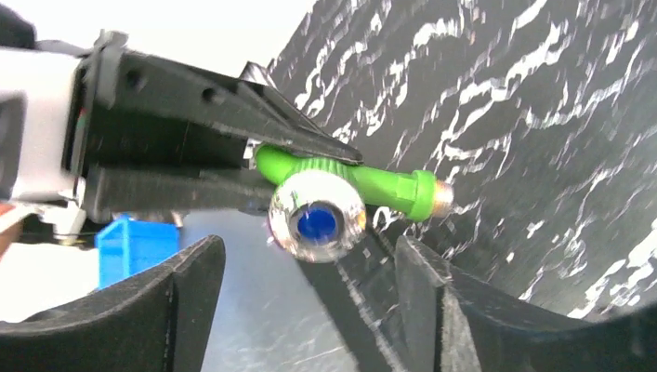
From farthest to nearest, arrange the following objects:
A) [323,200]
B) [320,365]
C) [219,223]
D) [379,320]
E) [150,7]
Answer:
[219,223] > [150,7] > [320,365] > [379,320] > [323,200]

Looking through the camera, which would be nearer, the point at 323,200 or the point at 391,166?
the point at 323,200

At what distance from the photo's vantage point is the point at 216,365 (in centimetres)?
68.3

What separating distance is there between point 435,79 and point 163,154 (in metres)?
0.357

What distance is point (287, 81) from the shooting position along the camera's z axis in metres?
0.676

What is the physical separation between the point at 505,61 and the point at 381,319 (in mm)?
312

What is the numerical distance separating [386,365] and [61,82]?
1.358 ft

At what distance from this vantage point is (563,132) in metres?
0.364

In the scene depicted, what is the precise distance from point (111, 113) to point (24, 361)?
14.5cm

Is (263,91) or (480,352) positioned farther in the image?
(263,91)

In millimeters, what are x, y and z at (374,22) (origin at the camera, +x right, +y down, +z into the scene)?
(63, -224, 559)

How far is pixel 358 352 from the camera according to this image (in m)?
0.480

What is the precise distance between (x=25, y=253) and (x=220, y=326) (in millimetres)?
1982

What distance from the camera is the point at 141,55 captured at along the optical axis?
165 millimetres

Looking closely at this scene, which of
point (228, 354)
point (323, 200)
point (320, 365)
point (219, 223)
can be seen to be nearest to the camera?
point (323, 200)

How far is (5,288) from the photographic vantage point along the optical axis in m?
2.005

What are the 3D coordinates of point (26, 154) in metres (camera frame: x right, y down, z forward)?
(-0.124, -0.013, 0.164)

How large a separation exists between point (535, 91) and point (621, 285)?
7.39 inches

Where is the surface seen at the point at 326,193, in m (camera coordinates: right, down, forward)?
(-0.001, 0.003, 0.155)

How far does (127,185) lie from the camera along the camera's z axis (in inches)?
6.94

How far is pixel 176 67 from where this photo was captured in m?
0.177

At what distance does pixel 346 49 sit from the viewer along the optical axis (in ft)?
1.929

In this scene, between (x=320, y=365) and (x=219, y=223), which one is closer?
(x=320, y=365)
